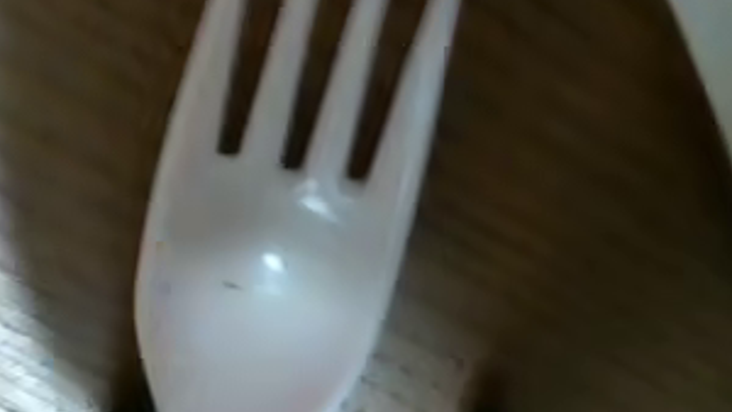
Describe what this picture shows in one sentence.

A blurry close-up shows a white plastic fork over a brown, wood-like surface, with a pale object partly visible at the upper right edge.

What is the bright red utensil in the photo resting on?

It's white, not red; it's over a brown surface.

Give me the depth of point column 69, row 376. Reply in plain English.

Somewhere near 8.8 cm.

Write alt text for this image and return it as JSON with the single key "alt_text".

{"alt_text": "Close-up of a white plastic fork on a brown, wood-like surface"}

